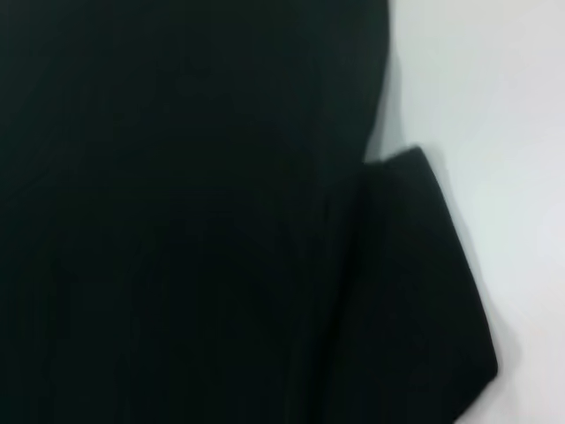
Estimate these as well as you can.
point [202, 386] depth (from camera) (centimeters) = 29
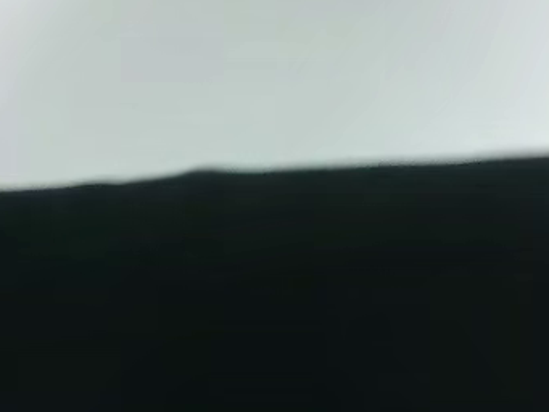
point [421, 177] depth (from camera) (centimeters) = 46
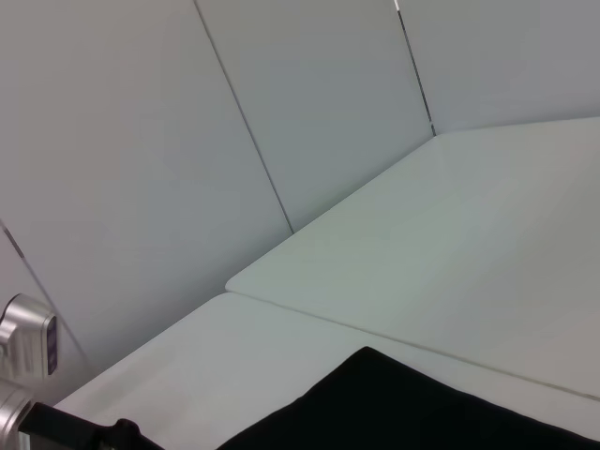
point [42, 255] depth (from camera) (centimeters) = 79
